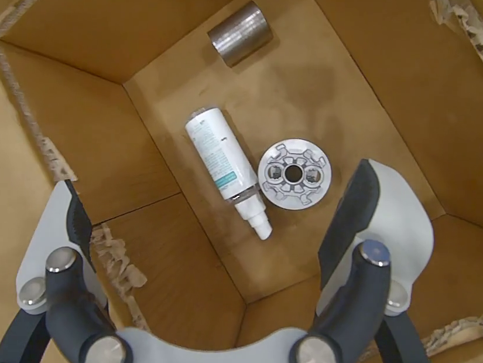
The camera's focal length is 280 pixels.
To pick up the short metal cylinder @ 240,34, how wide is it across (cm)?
Approx. 5.4 centimetres.
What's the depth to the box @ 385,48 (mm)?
Approx. 194 millimetres.
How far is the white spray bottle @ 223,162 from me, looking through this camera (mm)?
Approx. 266 millimetres.
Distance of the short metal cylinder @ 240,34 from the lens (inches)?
Approx. 10.3 inches.
